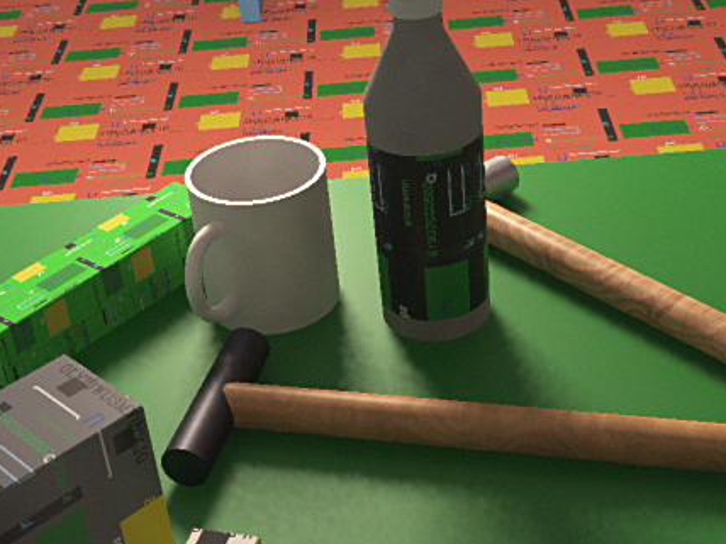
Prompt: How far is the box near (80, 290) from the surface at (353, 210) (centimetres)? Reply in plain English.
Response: The 3D distance between the box near (80, 290) and the surface at (353, 210) comes to 21.8 centimetres.

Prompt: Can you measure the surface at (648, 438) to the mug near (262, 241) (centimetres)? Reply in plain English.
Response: Going straight from the surface at (648, 438) to the mug near (262, 241) covers 25.5 centimetres.

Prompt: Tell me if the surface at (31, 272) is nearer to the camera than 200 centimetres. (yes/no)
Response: yes

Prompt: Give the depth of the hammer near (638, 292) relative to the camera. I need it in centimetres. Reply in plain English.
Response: The estimated depth of the hammer near (638, 292) from the camera is 78.5 centimetres.

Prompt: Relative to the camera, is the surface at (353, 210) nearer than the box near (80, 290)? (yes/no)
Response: no

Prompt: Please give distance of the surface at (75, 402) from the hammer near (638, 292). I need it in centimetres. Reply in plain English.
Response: A straight line from the surface at (75, 402) to the hammer near (638, 292) would be 35.6 centimetres long.

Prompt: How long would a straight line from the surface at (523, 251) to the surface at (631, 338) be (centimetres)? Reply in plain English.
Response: Between the surface at (523, 251) and the surface at (631, 338), the distance is 10.0 centimetres.

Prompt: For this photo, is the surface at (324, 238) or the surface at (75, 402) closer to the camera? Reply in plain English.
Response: Between the surface at (324, 238) and the surface at (75, 402), the one closer to the camera is the surface at (75, 402).

